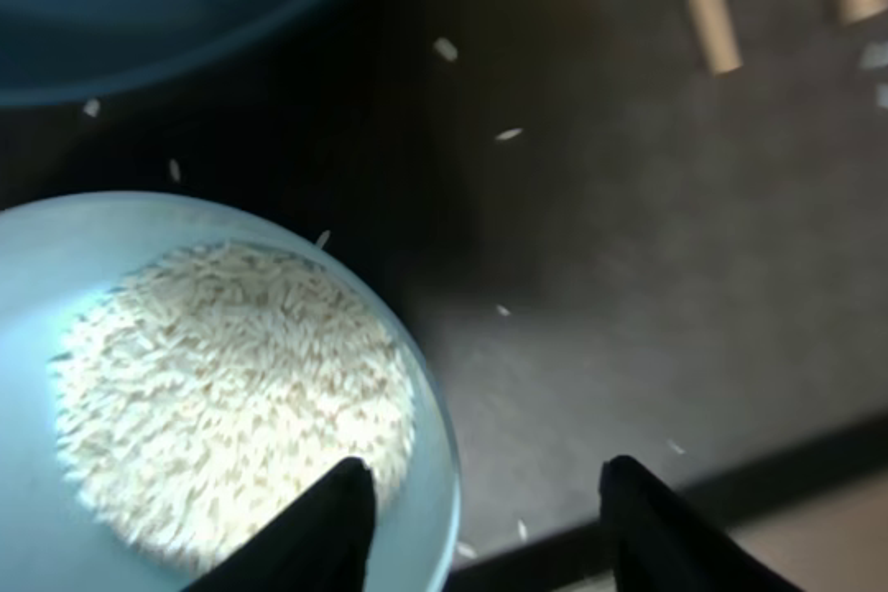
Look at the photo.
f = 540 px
The rice right of the gripper? Yes or no?
No
